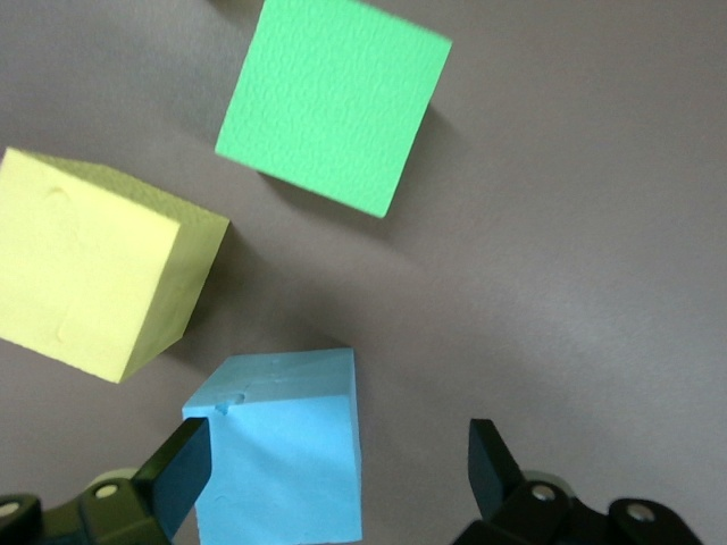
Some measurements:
The gripper must shift which way to line up with the light blue block seen at x=284, y=487, left or right?
Answer:
left
Quick one: is the yellow block seen at x=107, y=256 leftward of the tool tip?
Answer:
Yes
Looking through the gripper camera, what's the vertical distance between the gripper's aim line and the yellow block seen at x=107, y=256? (in cm)
Answer:
7.1 up
How big a vertical shift, in the end effector's frame, aims the gripper at the green block seen at x=339, y=76? (in cm)
Answer:
12.8 up
